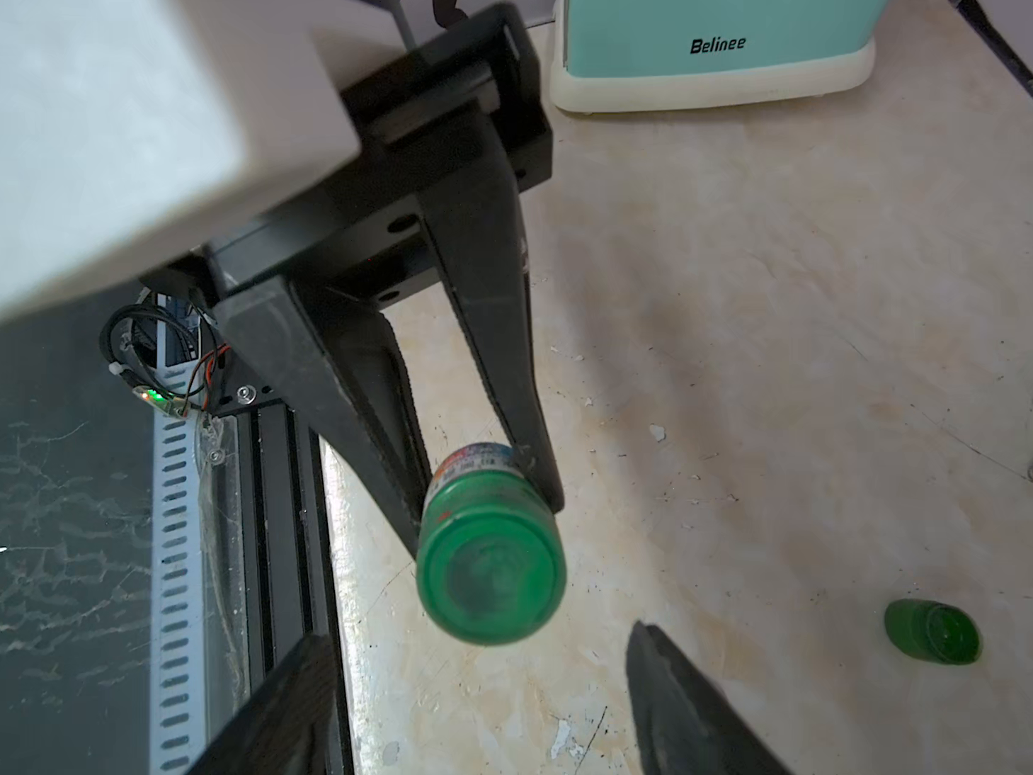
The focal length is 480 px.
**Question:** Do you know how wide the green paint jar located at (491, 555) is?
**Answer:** Close to 3.0cm.

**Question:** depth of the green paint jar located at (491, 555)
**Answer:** Around 10.2cm.

